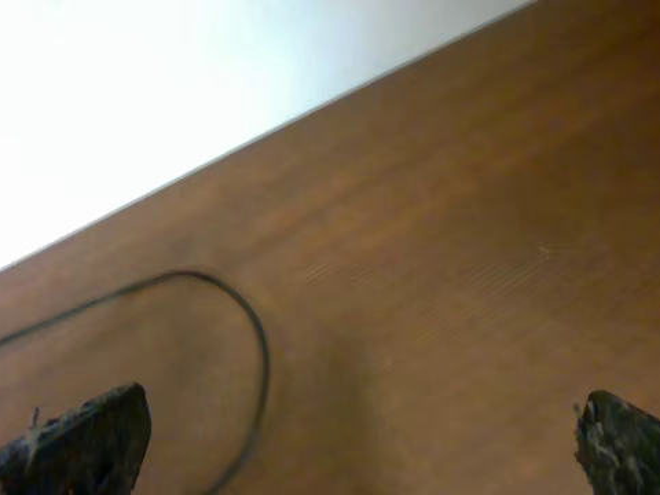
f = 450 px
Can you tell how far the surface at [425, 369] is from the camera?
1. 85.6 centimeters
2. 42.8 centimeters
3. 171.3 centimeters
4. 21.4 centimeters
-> 4
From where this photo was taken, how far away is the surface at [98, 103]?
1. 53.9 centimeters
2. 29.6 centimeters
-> 2
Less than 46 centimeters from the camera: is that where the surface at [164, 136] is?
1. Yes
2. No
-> 1
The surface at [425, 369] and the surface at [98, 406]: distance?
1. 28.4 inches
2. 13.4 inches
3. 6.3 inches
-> 3
